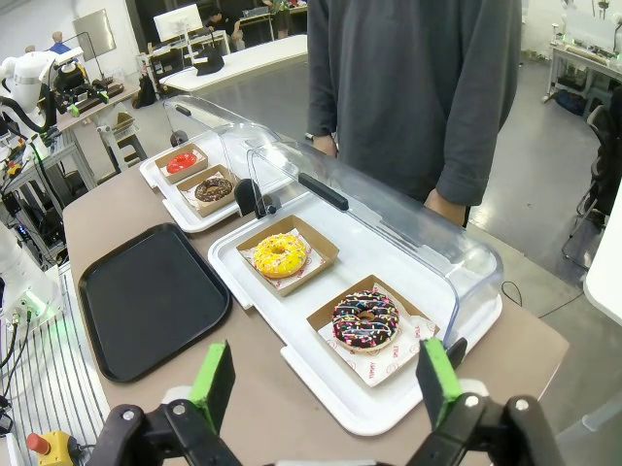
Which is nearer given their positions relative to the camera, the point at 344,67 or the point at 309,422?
the point at 309,422

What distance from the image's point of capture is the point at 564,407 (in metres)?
0.958

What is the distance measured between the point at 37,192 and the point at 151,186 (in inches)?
80.33

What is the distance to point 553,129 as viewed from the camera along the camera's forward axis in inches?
97.12

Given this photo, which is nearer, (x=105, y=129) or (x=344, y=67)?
(x=344, y=67)

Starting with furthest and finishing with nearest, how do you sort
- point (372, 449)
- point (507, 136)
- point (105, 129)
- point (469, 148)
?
point (507, 136), point (105, 129), point (469, 148), point (372, 449)

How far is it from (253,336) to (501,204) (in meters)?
1.840

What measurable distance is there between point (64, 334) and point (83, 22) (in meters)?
6.095

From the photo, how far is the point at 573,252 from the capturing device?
147.3 centimetres

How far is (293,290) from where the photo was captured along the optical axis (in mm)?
566

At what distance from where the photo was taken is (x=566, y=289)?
132.3cm

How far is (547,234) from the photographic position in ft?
5.288

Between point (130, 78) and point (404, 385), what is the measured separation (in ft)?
20.818

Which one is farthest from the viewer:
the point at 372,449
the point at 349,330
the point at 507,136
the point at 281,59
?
the point at 507,136

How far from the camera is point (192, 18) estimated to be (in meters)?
3.213

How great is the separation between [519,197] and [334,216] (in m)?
1.708

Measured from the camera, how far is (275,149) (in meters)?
0.555

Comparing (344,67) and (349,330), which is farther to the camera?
(344,67)

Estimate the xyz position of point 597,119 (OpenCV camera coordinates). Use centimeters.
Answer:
(123.2, -52.0, 108.5)

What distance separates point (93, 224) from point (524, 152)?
266.1cm

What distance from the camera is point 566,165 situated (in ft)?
6.731

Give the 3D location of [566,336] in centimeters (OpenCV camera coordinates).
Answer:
(107.3, 40.5, 116.5)

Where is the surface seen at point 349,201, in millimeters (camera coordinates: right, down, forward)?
(46, -47, 420)
